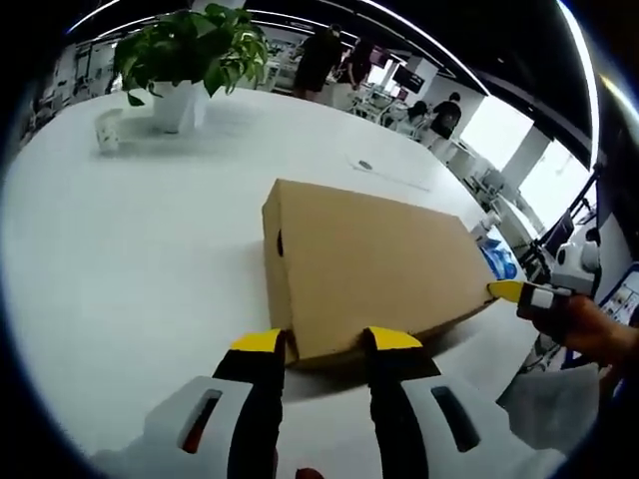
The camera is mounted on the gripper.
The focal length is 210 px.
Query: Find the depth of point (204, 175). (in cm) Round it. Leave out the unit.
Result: 29
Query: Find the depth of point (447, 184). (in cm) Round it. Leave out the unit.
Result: 76
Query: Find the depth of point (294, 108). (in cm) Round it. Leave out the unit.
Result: 68
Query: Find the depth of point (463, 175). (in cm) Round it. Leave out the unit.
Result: 392
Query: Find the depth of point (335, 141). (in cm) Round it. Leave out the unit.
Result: 56
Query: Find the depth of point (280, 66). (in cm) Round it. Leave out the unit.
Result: 208
